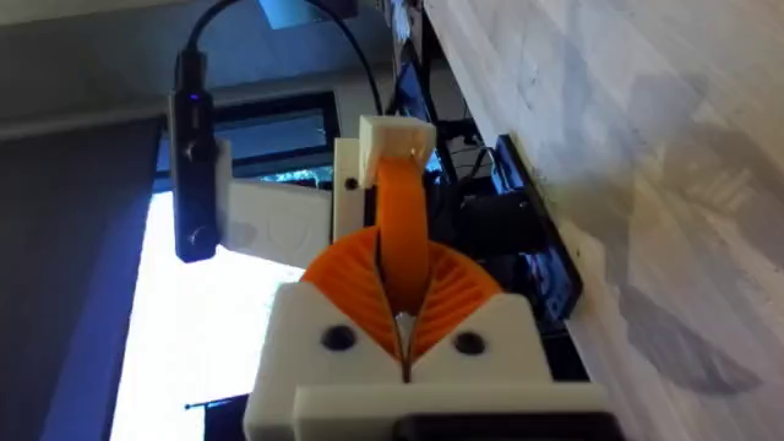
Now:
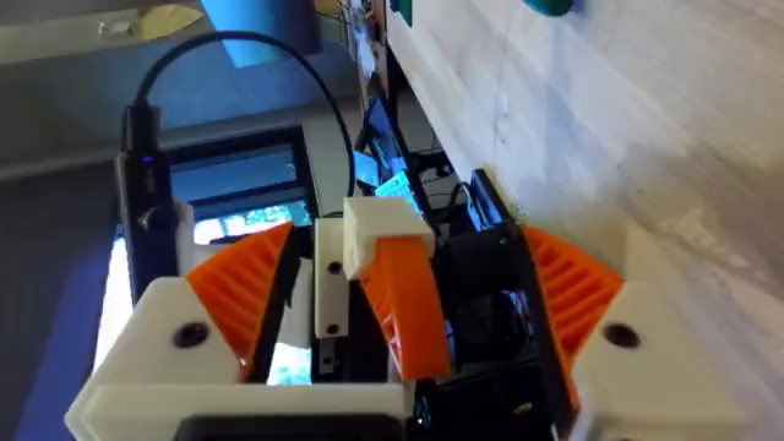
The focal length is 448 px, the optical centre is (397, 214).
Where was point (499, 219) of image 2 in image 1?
[520, 184]
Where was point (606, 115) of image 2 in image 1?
[628, 79]
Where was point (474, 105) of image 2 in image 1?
[504, 71]
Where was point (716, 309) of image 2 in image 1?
[714, 266]
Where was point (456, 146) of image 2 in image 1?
[483, 111]
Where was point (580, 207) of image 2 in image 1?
[597, 171]
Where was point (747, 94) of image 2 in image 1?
[759, 58]
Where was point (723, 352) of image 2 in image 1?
[717, 306]
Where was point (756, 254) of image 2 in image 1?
[754, 212]
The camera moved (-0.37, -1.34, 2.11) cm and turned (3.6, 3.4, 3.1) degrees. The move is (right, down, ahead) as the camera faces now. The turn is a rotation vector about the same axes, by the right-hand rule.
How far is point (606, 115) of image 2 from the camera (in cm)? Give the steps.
Match in image 1: (628, 79)
Lens distortion: small
Corrected for the turn = (628, 79) rotated by (-3.6, -3.4, -3.1) degrees = (585, 101)
Shift in x = 585 - 606 = -21 px
Pixels from centre = 585 - 397 = 188 px
Depth = (focal length * move right - pixels from centre * move ahead) / shift = (448 * (-0.37) - 188 * 2.11) / (-21) = (-165.76 - 396.68) / (-21) = -562.44 / (-21) = 26.8 cm
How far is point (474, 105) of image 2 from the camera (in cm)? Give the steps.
Match in image 1: (504, 71)
Lens distortion: small
Corrected for the turn = (504, 71) rotated by (-3.6, -3.4, -3.1) degrees = (468, 98)
Shift in y = 98 - 105 = -7 px, too small to triangulate
Depth by eye ~ 47.5 cm
